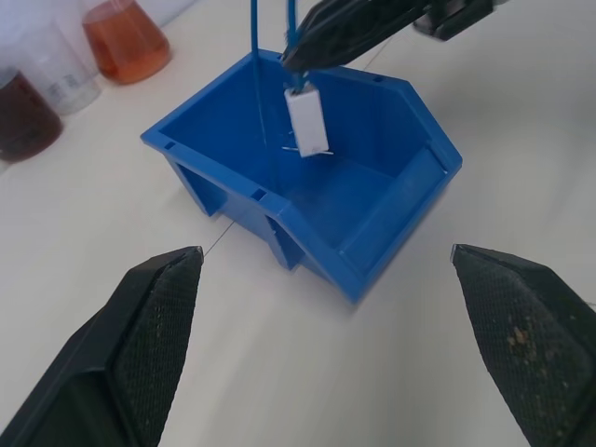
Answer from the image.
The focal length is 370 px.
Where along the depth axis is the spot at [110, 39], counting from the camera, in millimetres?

About 471 millimetres

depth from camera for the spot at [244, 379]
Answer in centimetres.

About 21.7 centimetres

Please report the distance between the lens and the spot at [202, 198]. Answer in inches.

About 11.3 inches

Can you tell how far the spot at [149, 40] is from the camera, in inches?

About 19.4 inches

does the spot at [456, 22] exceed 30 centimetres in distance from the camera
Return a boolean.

False

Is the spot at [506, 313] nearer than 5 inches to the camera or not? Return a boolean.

True

